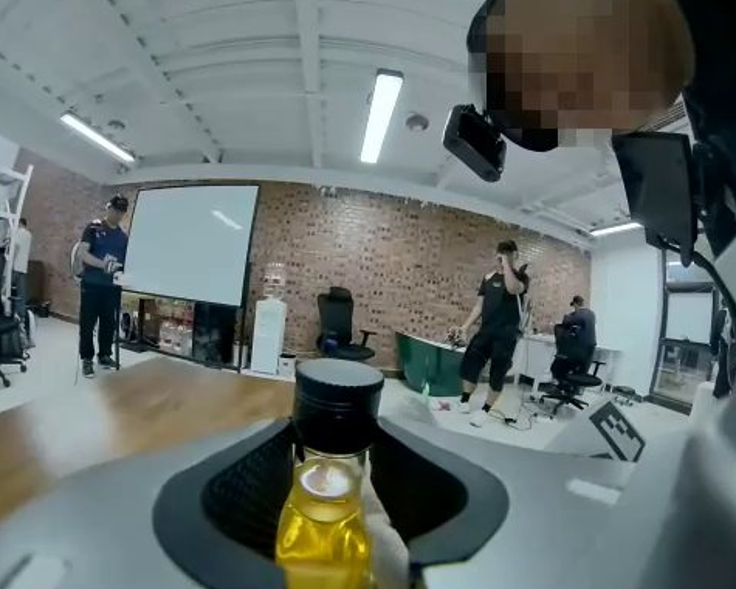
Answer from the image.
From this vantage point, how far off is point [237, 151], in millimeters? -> 2792mm
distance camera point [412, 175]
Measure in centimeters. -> 326.7cm
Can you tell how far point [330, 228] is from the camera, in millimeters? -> 2983mm
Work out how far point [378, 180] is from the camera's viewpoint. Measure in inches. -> 123.2in
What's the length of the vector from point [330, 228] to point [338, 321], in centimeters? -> 123.9cm
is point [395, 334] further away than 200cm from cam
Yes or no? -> yes
